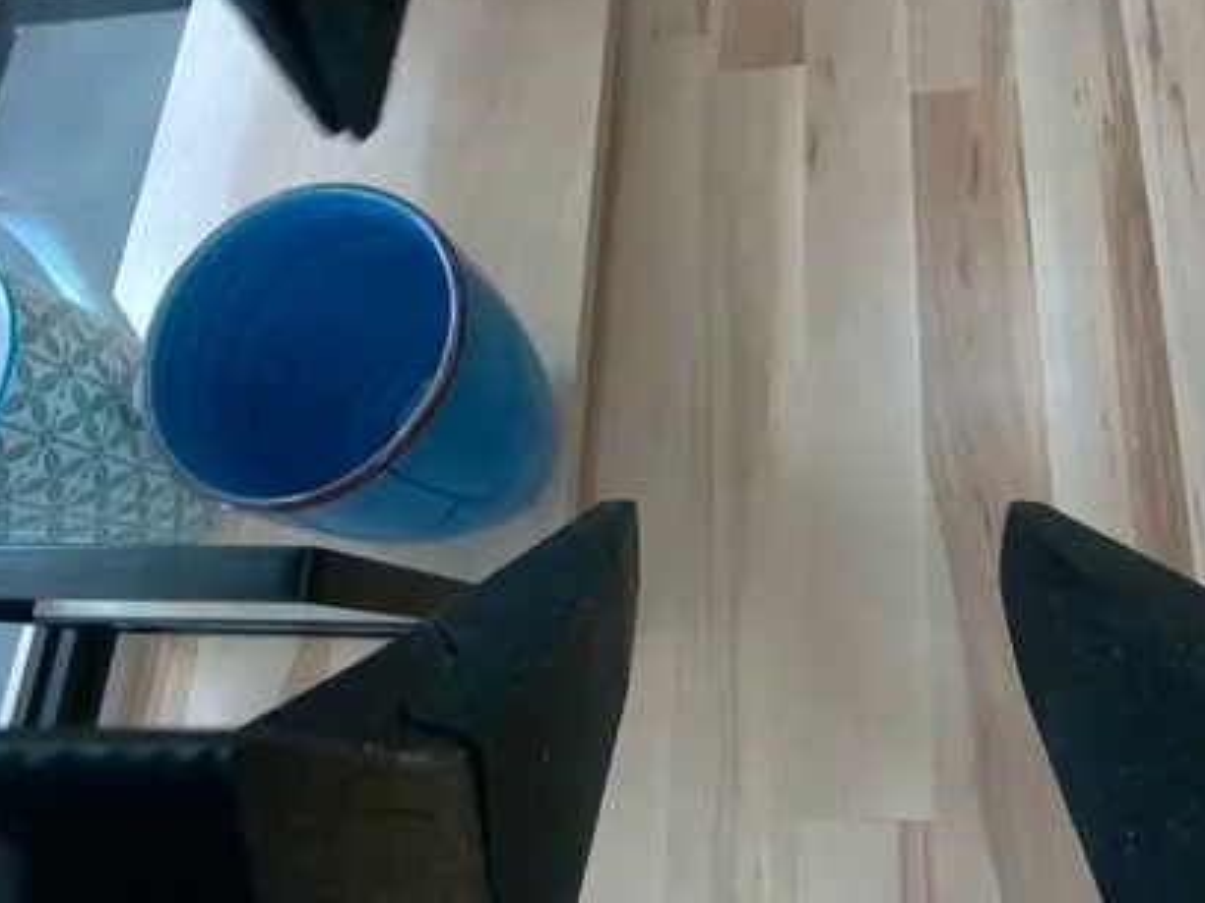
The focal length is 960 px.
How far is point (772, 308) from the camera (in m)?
0.37
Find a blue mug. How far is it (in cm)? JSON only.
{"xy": [349, 411], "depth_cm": 29.3}
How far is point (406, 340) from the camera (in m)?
0.29
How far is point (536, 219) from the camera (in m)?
0.35
